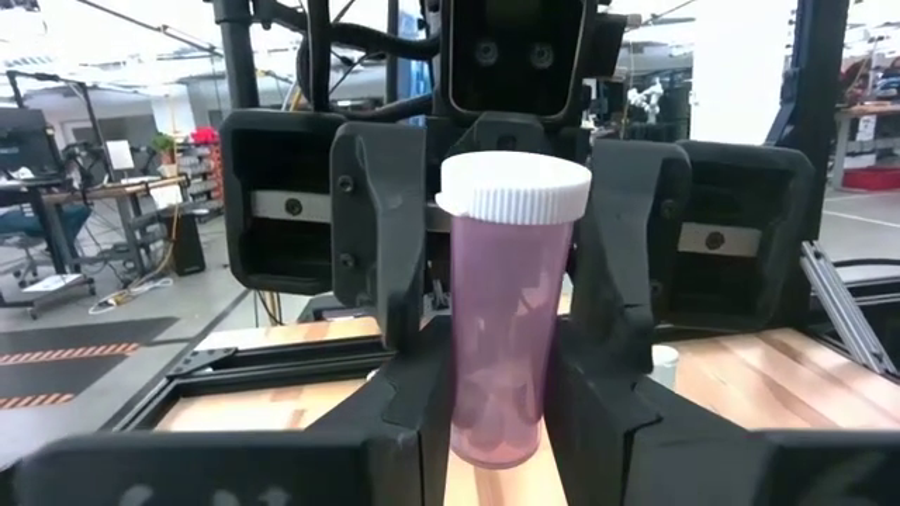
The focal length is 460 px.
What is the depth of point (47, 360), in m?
2.556
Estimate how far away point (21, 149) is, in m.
3.152
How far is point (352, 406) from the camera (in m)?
0.064
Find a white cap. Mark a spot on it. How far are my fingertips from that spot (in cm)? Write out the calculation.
Where the fingertips would meet: at (496, 336), depth ≈ 11.0 cm
White cap: at (504, 187), depth ≈ 7.1 cm
Forward = object depth - fingertip depth = 7.1 - 11.0 = -3.9 cm
Right of the fingertips ≈ -0.2 cm
Down from the fingertips ≈ -3.0 cm
Total distance = sqrt(forward^2 + right^2 + down^2) = sqrt((-3.9)^2 + (-0.2)^2 + (-3.0)^2) = 4.9 cm
